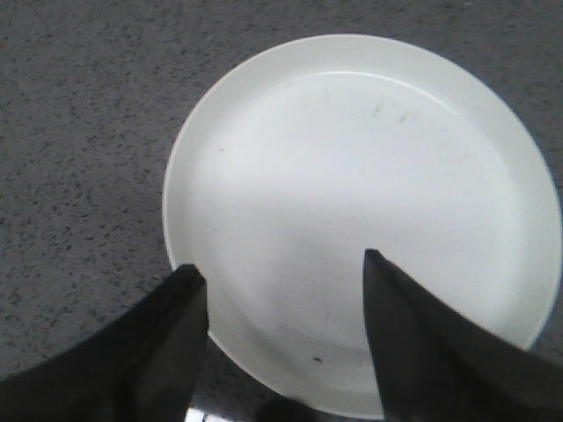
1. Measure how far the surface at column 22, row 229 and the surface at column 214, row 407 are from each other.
roughly 12.9 centimetres
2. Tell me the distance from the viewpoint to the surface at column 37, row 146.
Roughly 23.4 centimetres from the viewpoint.
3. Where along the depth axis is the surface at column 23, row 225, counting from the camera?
Somewhere near 21.9 centimetres.
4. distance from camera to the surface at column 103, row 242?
It's roughly 21.6 centimetres from the lens.
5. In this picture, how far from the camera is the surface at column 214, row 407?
19.1 centimetres.
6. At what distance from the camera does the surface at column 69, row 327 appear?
20.3 centimetres, roughly.
